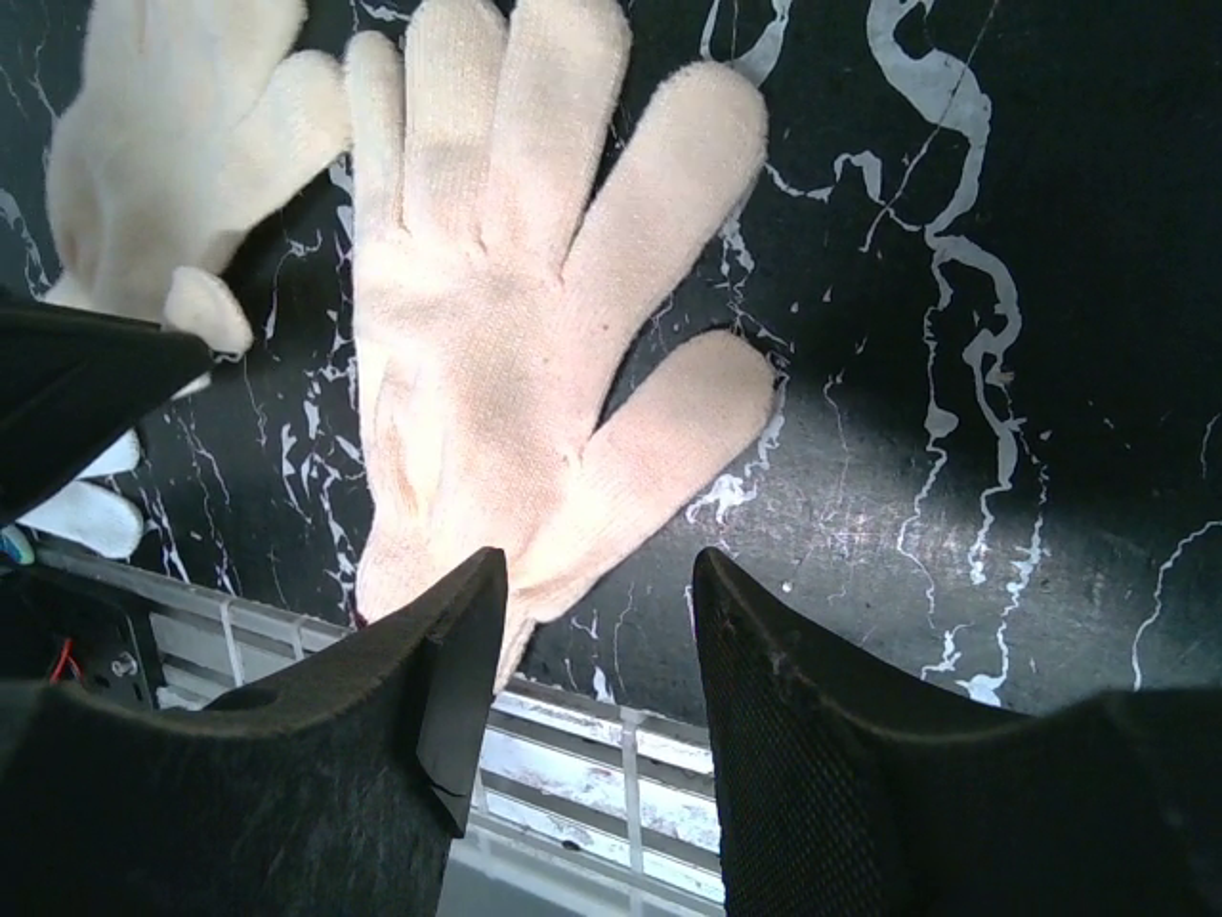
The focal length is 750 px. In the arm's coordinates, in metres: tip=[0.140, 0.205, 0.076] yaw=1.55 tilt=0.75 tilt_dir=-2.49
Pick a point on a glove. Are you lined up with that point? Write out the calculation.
Glove: at (506, 297)
Spot straight below the gripper: (719, 480)
Gap right in the picture: about -0.061 m
Gap up in the picture: about 0.046 m
Picture right, in the arm's axes = (cos(yaw), sin(yaw)) = (cos(1.55), sin(1.55)) = (0.021, 1.000)
Picture up, in the arm's axes = (-sin(yaw), cos(yaw)) = (-1.000, 0.021)
Move = gap right * picture right + gap up * picture up = -0.061 * (0.021, 1.000) + 0.046 * (-1.000, 0.021) = (-0.047, -0.060) m
Goal = tip + move = (0.140, 0.205) + (-0.047, -0.060) = (0.093, 0.145) m
Distance to move = sqrt((-0.047)^2 + (-0.060)^2) = 0.076 m
Lined up (within 0.02 m)? 0.076 >= 0.02, so no
